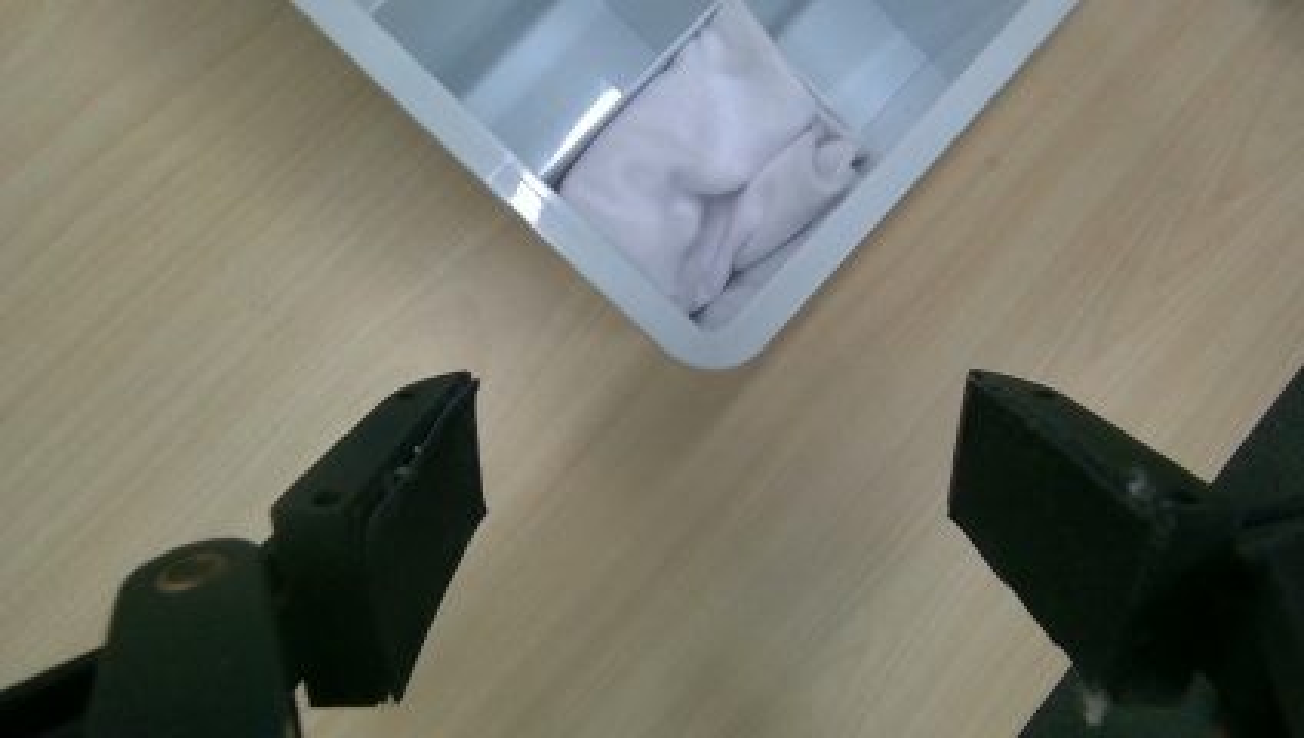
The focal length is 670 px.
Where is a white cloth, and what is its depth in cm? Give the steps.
Location: (721, 161)
Edge pixels: (643, 91), (794, 232)
Size in the image = √((794 - 643)² + (232 - 91)²) = 207 px
True size ≈ 5.5 cm
Depth = focal length × true size / size in the image = 670 × 5.5 / 207 = 17.8 cm
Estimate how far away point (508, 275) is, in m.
0.223
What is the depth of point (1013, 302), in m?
0.248
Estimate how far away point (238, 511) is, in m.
0.209
